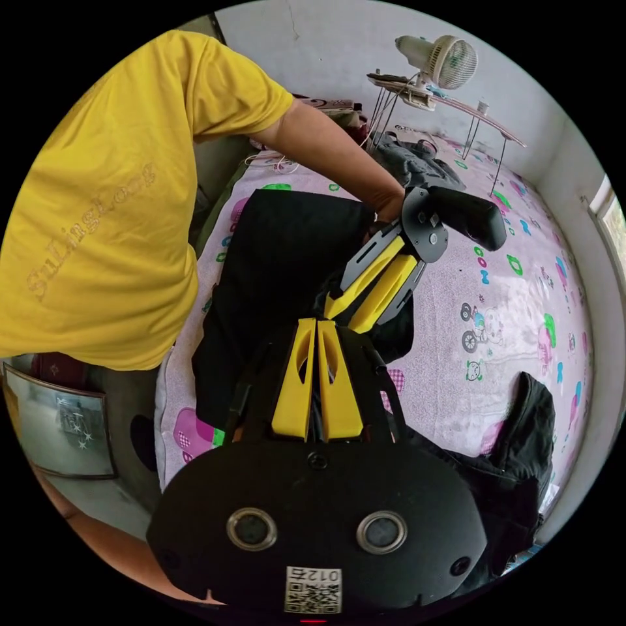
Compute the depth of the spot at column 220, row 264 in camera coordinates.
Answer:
579mm
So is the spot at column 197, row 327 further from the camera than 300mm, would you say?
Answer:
yes
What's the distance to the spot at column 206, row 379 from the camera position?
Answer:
416mm
